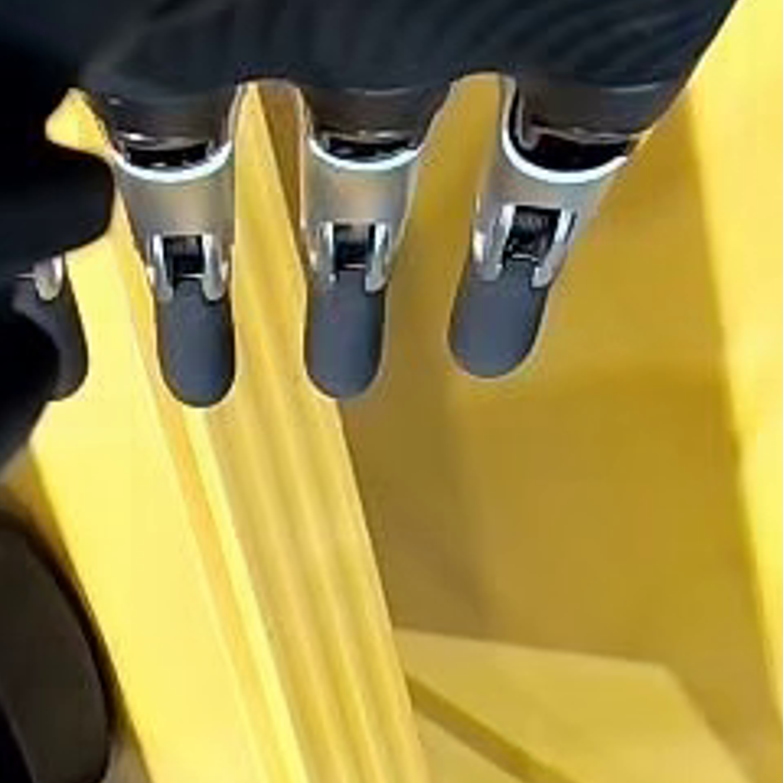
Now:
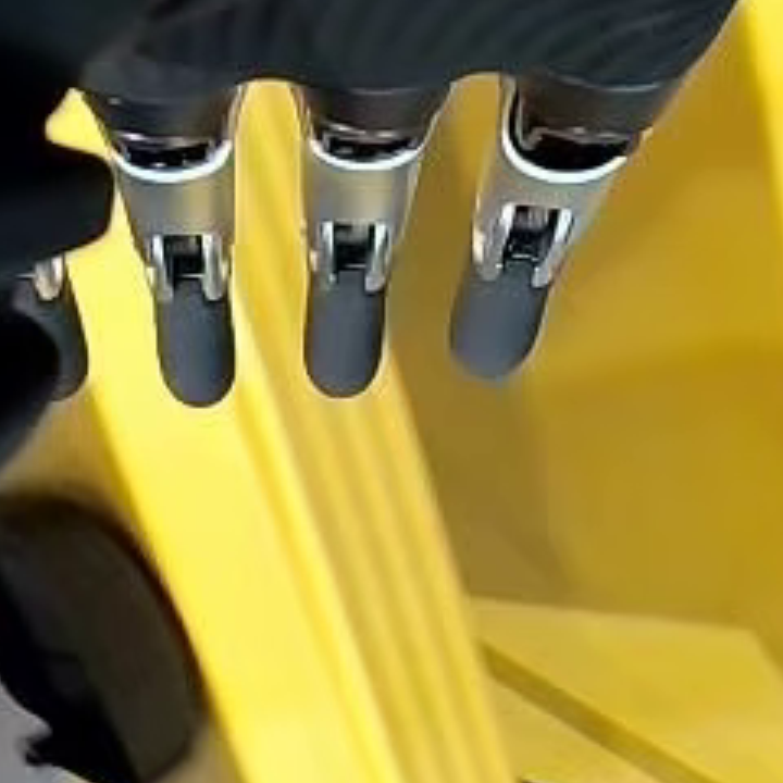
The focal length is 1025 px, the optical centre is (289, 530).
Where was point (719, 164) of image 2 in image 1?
[651, 207]
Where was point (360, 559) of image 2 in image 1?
[290, 574]
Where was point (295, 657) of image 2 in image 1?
[219, 674]
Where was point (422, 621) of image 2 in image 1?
[351, 640]
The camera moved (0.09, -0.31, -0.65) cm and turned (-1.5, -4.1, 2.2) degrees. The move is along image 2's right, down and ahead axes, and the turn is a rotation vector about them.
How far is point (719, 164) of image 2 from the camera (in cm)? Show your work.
In image 1: (651, 207)
Lens distortion: small
With the camera's turn undone = (651, 207) rotated by (1.5, 4.1, -2.2) degrees = (726, 152)
Shift in y = 152 - 164 = -12 px
Pixels from centre = 152 - 530 = -378 px
Depth = (focal length · move down - pixels from centre · move ahead) / shift = (1025 · (-0.31) - (-378) · (-0.65)) / (-12) = (-317.75 - 245.7) / (-12) = -563.45 / (-12) = 47.0 cm
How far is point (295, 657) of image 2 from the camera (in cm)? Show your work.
In image 1: (219, 674)
Lens distortion: small
With the camera's turn undone = (219, 674) rotated by (1.5, 4.1, -2.2) degrees = (298, 648)
Shift in y = 648 - 657 = -9 px, too small to triangulate
Estimated depth ≈ 26.6 cm
